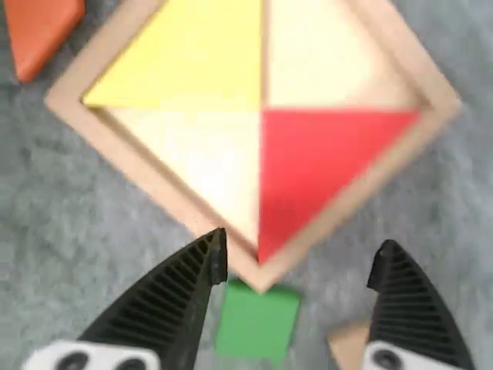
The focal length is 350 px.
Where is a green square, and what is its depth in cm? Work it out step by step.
Location: (257, 323)
Edge pixels: (222, 315), (292, 329)
Span in the image = √((292 − 222)² + (329 − 315)²) = 71 px
True span ≈ 3.5 cm
Distance = focal length × true span ÷ span in the image = 350 × 3.5 ÷ 71 = 17.3 cm
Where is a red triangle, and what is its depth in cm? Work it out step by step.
Location: (316, 150)
Edge pixels: (265, 111), (340, 190)
Span in the image = √((340 − 265)² + (190 − 111)²) = 109 px
True span ≈ 4.8 cm
Distance = focal length × true span ÷ span in the image = 350 × 4.8 ÷ 109 = 15.4 cm
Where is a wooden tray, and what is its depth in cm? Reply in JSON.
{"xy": [404, 80], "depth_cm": 14.9}
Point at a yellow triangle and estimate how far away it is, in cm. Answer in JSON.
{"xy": [194, 58], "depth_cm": 13.4}
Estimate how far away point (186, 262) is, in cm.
10.8
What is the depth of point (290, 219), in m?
0.16
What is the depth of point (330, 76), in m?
0.15
